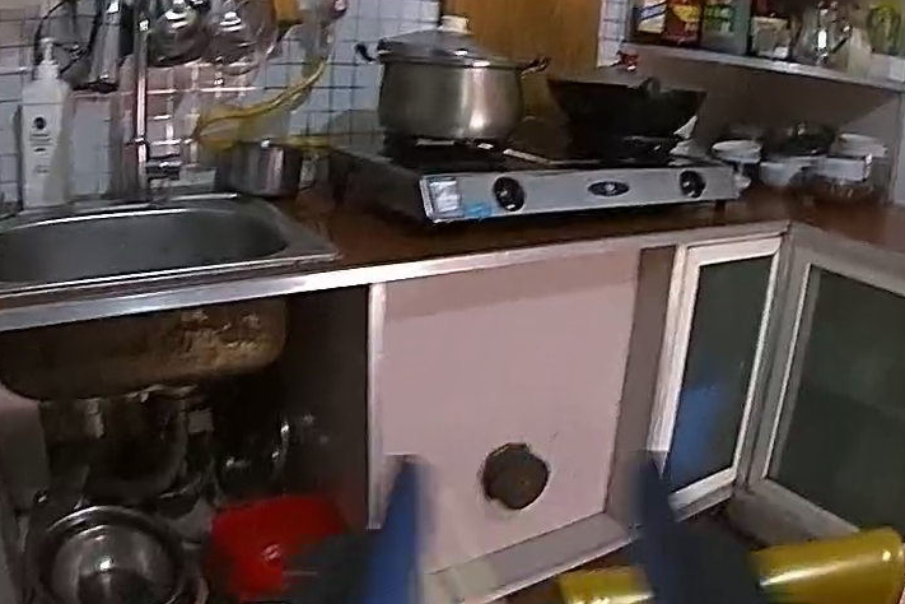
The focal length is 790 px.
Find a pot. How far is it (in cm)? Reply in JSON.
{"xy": [444, 86], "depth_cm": 120.4}
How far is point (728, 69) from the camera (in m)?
2.063
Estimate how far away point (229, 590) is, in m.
1.087
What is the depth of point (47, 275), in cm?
85.7
